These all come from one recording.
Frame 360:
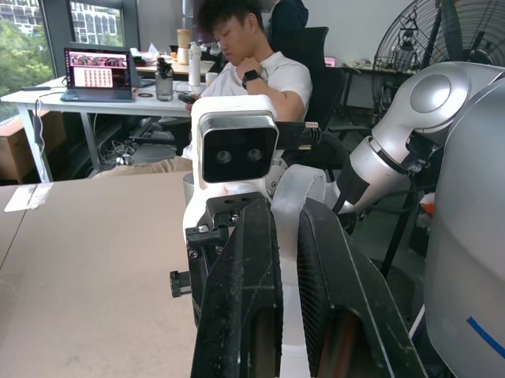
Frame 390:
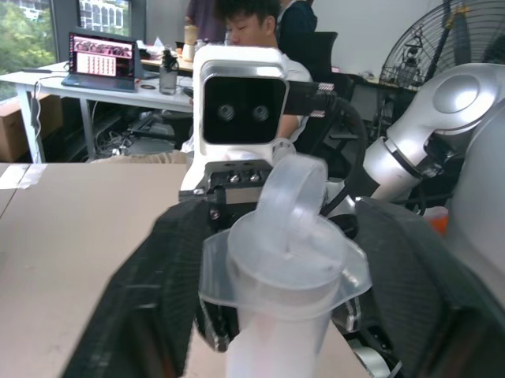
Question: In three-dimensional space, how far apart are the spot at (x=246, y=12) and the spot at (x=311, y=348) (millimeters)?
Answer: 995 mm.

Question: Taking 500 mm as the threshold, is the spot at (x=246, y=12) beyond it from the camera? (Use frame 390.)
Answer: Yes.

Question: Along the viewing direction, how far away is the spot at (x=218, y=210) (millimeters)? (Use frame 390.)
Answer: 156 mm.

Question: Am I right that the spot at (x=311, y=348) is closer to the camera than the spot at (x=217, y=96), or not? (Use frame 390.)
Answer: Yes.

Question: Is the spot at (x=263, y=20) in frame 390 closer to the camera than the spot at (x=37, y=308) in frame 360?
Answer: No.

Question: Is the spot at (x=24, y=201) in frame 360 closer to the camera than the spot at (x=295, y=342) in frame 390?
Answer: No.

